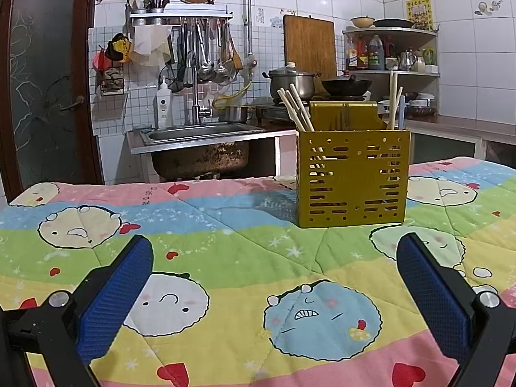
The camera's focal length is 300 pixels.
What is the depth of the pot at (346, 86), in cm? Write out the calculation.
Physical span ≈ 29.1 cm
Opposite edges: (322, 85), (370, 85)
Span in pixels = 370 − 322 = 48 px
Distance = focal length × physical span ÷ span in pixels = 300 × 29.1 ÷ 48 = 181.9 cm
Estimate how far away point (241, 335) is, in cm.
19.7
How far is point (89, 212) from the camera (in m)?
0.403
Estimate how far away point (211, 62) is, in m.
1.578
